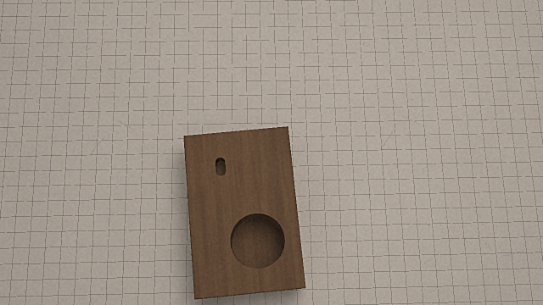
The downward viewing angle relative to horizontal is 78 degrees.
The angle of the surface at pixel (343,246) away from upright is 90 degrees.
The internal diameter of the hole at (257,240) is 1.1 in.
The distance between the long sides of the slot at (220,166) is 0.2 in.
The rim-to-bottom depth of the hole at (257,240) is 0.8 in.
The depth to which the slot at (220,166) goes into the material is 0.3 in.
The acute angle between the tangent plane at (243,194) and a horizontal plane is 0 degrees.
